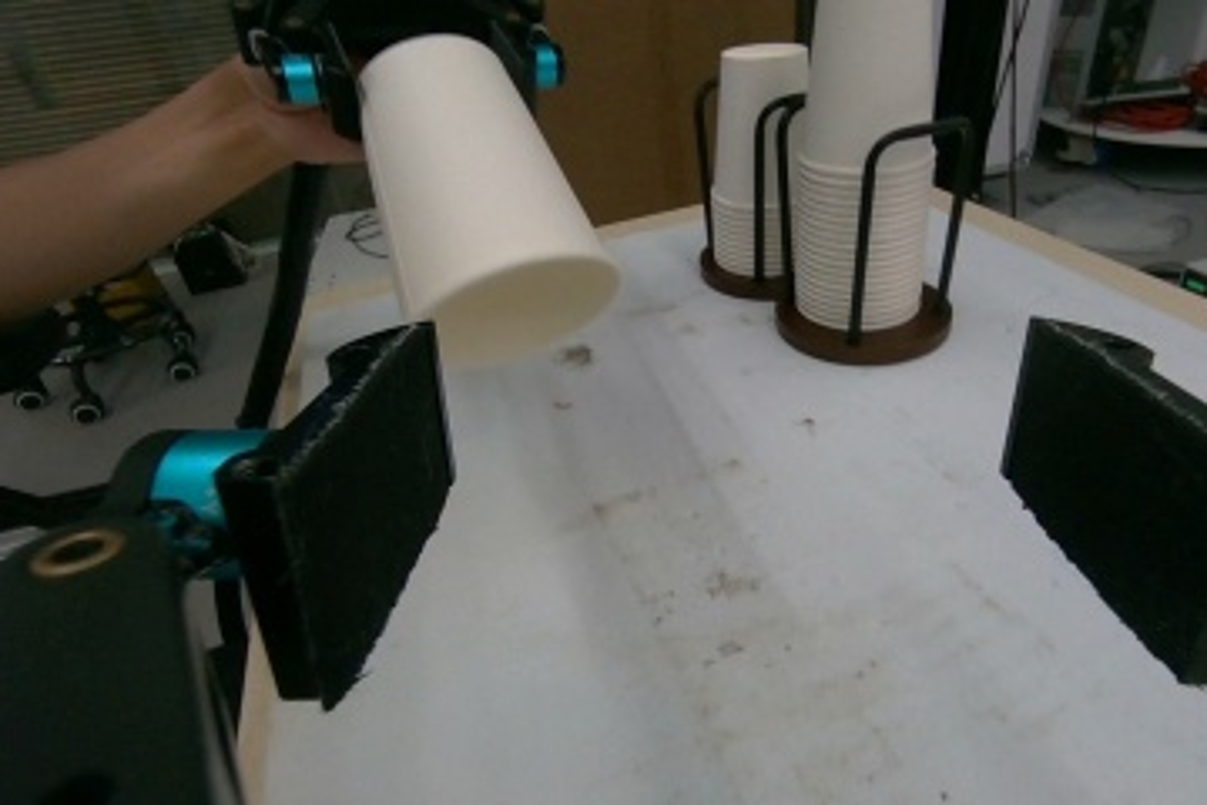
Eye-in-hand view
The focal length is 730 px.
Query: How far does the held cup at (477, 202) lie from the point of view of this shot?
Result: about 20.1 centimetres
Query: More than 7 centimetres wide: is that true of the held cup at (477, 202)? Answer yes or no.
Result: no
